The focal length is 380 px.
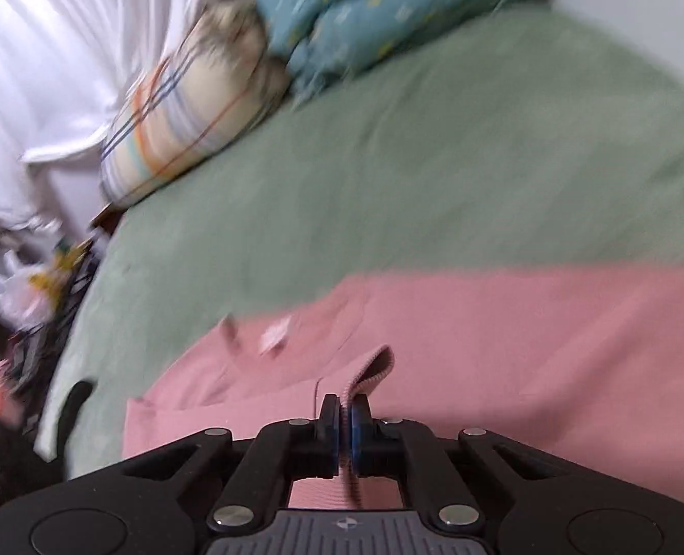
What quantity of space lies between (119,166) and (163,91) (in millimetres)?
302

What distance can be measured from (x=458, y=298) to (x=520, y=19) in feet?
2.451

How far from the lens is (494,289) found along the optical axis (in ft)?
0.960

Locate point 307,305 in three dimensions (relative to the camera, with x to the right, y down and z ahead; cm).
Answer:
(-3.6, 2.9, 40.1)

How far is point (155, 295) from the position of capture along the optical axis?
61.9 cm

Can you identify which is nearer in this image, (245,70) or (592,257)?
(592,257)

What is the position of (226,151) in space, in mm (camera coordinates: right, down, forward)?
(-297, -329, 913)

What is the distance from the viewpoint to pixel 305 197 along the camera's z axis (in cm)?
54.7

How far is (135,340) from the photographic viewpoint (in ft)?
1.861

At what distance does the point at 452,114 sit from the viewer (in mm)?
501

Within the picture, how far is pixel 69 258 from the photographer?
47.56 inches

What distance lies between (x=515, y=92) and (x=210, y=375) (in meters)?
0.555

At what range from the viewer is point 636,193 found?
273 mm

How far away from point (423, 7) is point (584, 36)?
13.46 inches

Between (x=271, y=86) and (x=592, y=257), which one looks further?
(x=271, y=86)

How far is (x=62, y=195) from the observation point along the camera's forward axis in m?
1.841

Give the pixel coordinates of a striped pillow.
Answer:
[183, 126]

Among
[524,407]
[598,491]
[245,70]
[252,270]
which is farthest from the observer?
[245,70]
